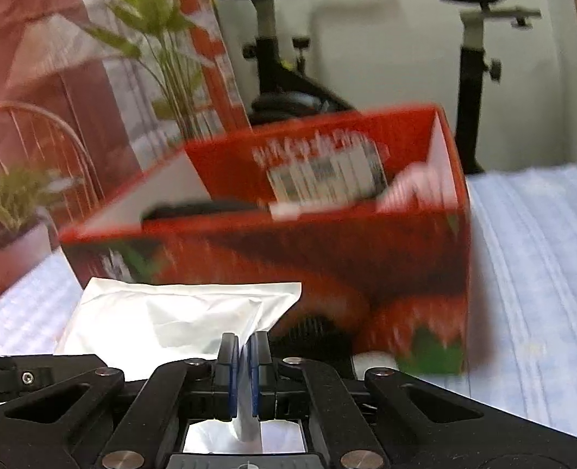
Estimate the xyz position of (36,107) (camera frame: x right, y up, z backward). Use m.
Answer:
(-0.468, 0.247, -0.629)

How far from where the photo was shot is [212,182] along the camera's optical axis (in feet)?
1.618

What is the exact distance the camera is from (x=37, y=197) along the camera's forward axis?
0.651 m

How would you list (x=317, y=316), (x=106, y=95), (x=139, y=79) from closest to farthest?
1. (x=317, y=316)
2. (x=106, y=95)
3. (x=139, y=79)

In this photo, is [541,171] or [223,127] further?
[223,127]

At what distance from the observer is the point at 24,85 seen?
0.601m

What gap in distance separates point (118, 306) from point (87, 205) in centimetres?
66.6

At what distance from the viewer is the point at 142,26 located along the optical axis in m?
0.817

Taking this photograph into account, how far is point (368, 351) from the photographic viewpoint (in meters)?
0.252

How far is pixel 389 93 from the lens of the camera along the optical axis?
1267mm

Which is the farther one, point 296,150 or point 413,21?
point 413,21

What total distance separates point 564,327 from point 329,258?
0.193 metres

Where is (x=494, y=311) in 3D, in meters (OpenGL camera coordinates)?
(0.164, -0.058, -0.287)

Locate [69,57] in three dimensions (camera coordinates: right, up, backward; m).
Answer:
(-0.431, 0.365, -0.674)

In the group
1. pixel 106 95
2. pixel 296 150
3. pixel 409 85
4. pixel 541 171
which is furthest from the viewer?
pixel 409 85

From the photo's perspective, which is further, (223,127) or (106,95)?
(223,127)

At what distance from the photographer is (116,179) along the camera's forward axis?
0.806 m

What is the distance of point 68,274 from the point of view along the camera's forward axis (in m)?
0.549

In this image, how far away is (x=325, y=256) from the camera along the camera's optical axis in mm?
226

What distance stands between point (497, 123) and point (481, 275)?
102.1 centimetres

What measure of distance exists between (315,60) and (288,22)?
17.4 cm

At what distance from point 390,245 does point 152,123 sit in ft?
2.621
